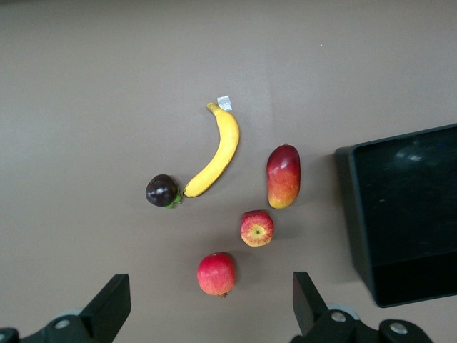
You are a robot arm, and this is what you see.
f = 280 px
1. Tell me if the apple located at (257,227) is wider than 100 mm. (yes/no)
No.
2. distance from camera to the box located at (346,201)?
About 523 mm from the camera.
3. How far is the banana located at (218,150) from where the picture was taken?
Close to 555 mm.
